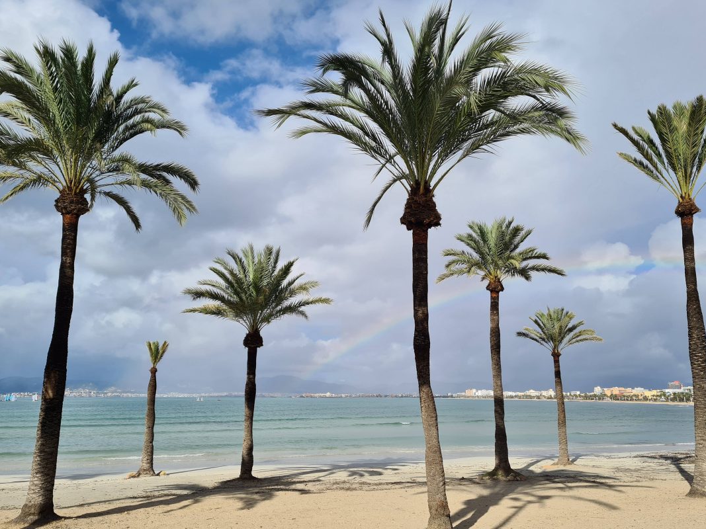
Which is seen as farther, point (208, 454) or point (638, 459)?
point (208, 454)

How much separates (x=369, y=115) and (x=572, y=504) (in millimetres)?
10665

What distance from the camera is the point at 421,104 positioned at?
10.6 metres

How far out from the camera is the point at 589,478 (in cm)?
1828

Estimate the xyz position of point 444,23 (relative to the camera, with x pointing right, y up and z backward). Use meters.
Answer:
(1.82, 4.80, -10.27)

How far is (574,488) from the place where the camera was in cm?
1535

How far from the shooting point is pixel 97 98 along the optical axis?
43.2 ft

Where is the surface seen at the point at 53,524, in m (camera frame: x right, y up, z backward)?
(-6.49, -5.65, -11.22)

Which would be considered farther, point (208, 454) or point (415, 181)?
point (208, 454)

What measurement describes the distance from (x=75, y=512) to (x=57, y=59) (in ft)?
36.5

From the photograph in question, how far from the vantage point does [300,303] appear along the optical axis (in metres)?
22.0

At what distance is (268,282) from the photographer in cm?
2126

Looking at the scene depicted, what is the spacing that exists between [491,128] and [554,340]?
18.3 m

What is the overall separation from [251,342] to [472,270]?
955cm

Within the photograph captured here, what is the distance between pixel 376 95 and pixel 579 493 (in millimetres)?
12006

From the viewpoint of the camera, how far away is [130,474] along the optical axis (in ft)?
76.7

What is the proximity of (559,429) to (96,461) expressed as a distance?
97.2 feet

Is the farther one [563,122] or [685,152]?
[685,152]

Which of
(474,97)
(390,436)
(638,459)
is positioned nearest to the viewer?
(474,97)

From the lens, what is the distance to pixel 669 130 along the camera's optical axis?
15.1 metres

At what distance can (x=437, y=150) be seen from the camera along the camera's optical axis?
11.5 m

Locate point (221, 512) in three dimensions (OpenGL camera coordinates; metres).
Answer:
(-3.18, -6.01, -12.49)

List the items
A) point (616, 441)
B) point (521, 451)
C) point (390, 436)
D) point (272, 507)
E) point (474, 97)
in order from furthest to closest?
point (390, 436) → point (616, 441) → point (521, 451) → point (272, 507) → point (474, 97)
